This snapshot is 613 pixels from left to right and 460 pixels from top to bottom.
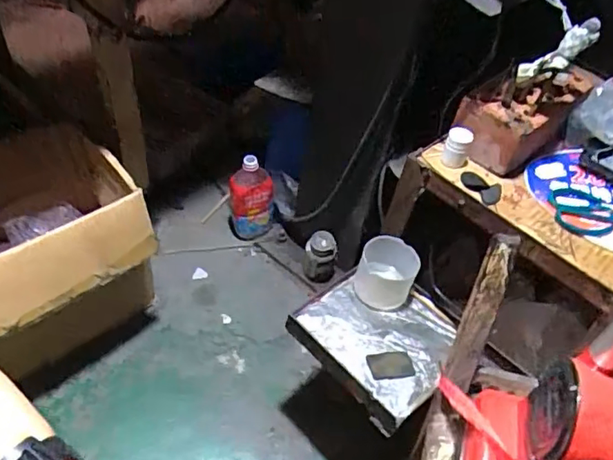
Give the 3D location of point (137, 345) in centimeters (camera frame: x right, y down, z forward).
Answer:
(-32.2, 21.8, 104.7)

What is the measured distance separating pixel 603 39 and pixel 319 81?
954 mm

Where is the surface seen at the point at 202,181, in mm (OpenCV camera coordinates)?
(-253, -118, 1338)

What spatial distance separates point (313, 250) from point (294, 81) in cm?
32.9

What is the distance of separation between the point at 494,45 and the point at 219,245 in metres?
0.736

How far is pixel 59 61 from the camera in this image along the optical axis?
1781 mm

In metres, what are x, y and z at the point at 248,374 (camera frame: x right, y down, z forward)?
(-0.109, 0.273, 1.045)

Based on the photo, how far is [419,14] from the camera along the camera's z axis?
29.12 inches

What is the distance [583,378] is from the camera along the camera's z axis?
54.6cm

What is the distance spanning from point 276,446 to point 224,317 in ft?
0.874

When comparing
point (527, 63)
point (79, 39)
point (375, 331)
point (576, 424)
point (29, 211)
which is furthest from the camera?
point (79, 39)

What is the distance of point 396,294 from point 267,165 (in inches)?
19.06

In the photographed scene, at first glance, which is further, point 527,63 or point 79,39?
point 79,39

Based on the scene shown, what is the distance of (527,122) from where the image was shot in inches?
29.19

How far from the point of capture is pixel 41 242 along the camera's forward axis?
77.3cm

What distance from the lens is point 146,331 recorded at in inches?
42.20

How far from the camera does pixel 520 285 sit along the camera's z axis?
112.6cm

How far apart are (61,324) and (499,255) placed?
780 millimetres

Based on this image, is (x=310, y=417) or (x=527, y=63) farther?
(x=310, y=417)

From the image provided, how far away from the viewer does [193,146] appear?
1.344 meters

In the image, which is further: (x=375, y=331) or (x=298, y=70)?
(x=298, y=70)

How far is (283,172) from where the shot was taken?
1187 millimetres

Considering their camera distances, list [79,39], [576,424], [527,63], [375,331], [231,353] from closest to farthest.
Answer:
[576,424] < [527,63] < [375,331] < [231,353] < [79,39]
